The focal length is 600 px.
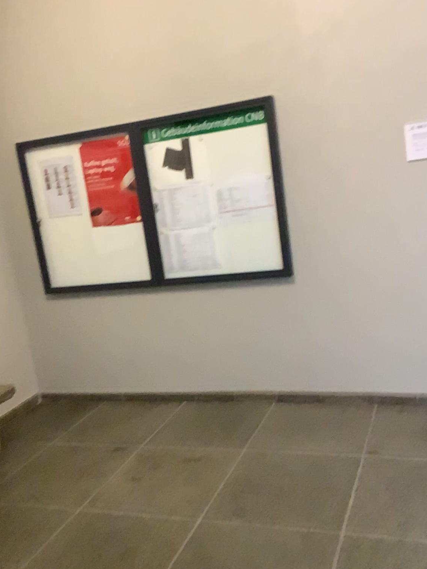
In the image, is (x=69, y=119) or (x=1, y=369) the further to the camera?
(x=1, y=369)

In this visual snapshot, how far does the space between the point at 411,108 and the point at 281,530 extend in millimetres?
2387

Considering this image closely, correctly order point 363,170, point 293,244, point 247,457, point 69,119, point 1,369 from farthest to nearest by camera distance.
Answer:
point 1,369
point 69,119
point 293,244
point 363,170
point 247,457

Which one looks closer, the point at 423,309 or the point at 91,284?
the point at 423,309

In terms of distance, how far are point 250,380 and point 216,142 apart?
1621 millimetres

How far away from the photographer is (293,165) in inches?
147

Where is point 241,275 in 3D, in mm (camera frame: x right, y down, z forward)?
(191, -59, 4010)

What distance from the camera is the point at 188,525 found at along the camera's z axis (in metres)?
2.81

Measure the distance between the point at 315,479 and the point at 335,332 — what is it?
1097 mm

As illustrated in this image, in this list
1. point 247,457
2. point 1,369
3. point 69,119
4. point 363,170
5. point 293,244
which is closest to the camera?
point 247,457

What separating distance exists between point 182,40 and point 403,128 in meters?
1.49

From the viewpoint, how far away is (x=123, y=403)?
444cm

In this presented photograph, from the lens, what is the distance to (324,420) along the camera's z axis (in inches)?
145

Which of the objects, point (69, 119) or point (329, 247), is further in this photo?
point (69, 119)

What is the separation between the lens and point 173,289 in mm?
4211

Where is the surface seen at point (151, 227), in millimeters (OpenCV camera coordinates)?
(-428, -393, 4149)

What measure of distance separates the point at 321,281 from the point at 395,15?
62.8 inches

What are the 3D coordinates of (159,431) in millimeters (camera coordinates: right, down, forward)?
(-346, 949, 3877)

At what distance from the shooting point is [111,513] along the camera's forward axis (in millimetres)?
3011

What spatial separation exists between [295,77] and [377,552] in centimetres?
263

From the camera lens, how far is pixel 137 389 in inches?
177

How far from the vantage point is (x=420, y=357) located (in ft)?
12.2

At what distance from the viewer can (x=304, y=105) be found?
3634 millimetres
